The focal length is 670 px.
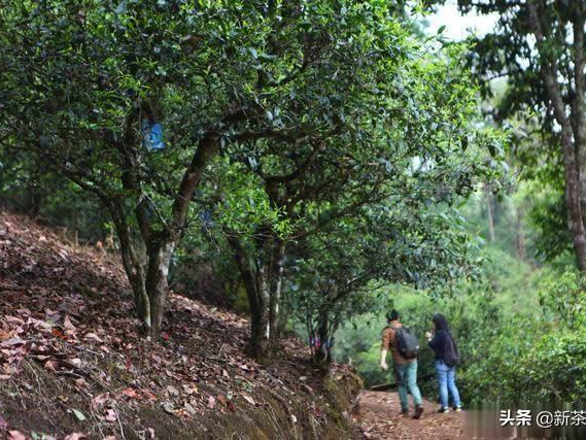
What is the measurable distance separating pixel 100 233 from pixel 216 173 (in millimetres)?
6770

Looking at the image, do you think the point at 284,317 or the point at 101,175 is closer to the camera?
the point at 101,175

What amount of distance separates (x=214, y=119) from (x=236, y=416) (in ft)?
9.61

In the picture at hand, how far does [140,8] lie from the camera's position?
17.2 ft

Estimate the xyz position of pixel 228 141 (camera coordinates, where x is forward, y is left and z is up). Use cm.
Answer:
(651, 63, 76)

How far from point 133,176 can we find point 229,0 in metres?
2.05

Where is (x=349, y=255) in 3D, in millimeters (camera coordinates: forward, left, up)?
(9343, -786, -486)

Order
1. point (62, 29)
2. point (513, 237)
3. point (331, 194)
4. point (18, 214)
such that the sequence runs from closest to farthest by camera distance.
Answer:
point (62, 29) < point (331, 194) < point (18, 214) < point (513, 237)

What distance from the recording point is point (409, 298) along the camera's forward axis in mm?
18903

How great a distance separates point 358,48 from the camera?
19.4 feet

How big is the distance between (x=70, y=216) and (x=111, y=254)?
133 cm

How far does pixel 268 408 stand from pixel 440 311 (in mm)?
11274

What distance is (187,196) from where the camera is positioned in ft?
22.4

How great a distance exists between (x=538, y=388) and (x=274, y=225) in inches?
214

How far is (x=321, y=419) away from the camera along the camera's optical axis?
8.64 metres

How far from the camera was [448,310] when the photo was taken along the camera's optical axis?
58.2ft

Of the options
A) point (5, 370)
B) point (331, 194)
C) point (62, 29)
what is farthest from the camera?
point (331, 194)

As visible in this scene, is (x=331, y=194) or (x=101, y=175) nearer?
(x=101, y=175)

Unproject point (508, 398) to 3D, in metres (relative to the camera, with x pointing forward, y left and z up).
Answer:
(11.04, -3.52, -2.92)

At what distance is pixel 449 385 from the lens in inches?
429

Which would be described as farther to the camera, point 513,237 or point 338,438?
point 513,237

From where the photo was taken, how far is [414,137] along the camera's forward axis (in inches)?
268

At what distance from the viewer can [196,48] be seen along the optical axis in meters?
5.66
